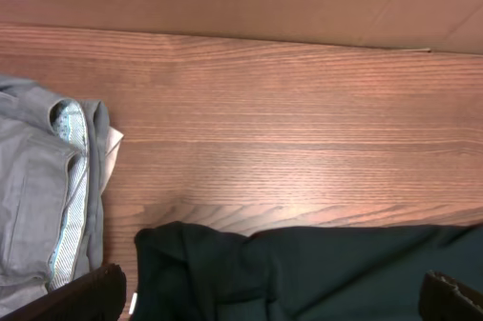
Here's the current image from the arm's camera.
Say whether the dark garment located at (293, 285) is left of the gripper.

No

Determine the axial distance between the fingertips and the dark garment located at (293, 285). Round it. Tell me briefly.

23 cm more.

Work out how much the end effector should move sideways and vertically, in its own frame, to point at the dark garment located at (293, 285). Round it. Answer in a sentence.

It's 3 cm right and 24 cm down.

